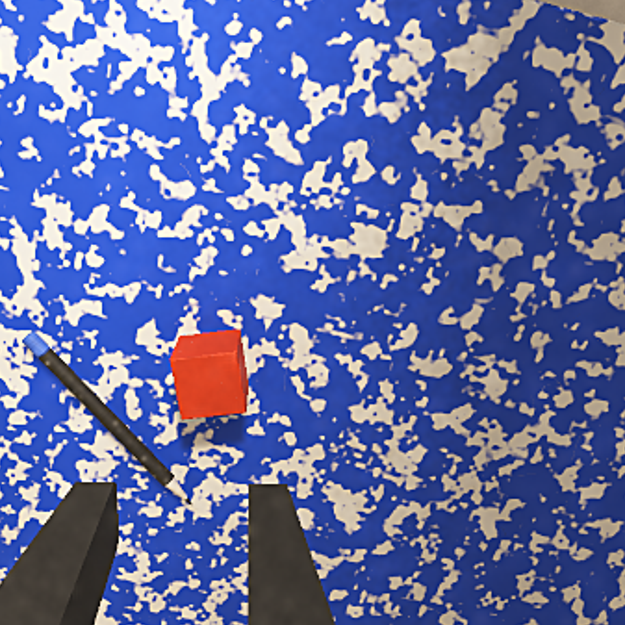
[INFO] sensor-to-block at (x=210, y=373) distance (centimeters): 28
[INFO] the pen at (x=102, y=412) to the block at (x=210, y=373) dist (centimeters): 7
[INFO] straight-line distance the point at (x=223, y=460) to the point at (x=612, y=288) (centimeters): 22
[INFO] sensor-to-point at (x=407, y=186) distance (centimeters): 29
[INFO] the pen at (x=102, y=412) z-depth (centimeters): 31
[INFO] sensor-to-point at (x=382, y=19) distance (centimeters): 26
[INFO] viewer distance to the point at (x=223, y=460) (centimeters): 33
